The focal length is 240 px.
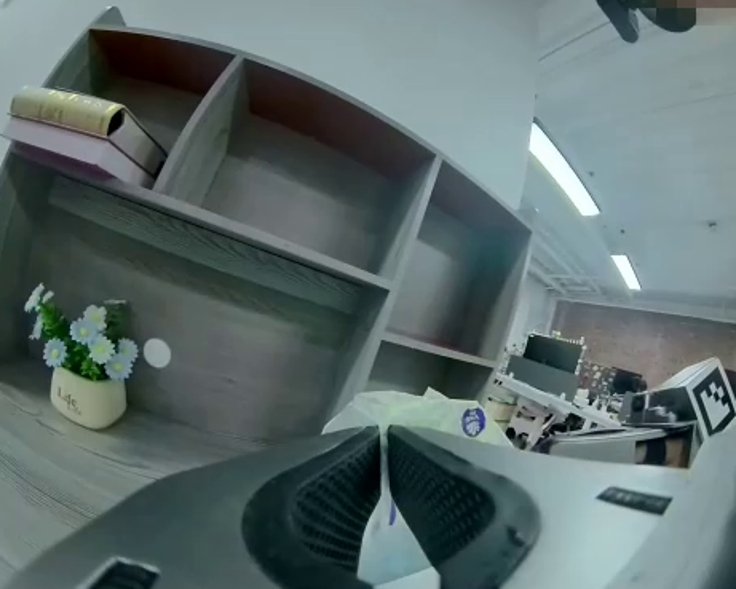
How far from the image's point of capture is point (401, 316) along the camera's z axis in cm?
47.9

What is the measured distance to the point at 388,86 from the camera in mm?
436

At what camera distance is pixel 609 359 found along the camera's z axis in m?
3.423

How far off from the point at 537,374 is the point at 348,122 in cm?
279.6

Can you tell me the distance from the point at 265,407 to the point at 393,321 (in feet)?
0.955

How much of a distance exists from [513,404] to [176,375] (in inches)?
131.17

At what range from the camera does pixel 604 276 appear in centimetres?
323.3

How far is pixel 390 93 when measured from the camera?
0.438 m

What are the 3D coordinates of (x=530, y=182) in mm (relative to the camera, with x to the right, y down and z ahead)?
(1831, -1300, 2258)

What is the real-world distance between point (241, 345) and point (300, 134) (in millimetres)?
384

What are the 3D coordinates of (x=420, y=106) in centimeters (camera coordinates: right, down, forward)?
(11.3, -43.5, 46.4)

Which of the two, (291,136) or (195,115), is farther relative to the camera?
(291,136)

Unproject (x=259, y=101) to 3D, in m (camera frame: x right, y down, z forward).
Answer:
(-0.178, -0.309, 0.313)

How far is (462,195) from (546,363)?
2.596m

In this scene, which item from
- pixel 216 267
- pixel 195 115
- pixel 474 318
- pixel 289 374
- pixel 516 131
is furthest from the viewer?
pixel 516 131

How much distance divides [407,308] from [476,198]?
252 mm

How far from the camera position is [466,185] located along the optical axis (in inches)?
14.82

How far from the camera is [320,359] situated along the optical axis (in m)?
0.429

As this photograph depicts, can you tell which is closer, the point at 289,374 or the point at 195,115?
the point at 195,115

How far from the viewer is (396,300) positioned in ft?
1.551

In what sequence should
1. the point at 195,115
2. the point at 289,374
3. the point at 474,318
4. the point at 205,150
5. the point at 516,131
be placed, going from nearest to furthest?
1. the point at 195,115
2. the point at 205,150
3. the point at 289,374
4. the point at 474,318
5. the point at 516,131

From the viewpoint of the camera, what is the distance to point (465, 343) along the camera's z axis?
50.0 cm

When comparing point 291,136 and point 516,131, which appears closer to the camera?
point 291,136
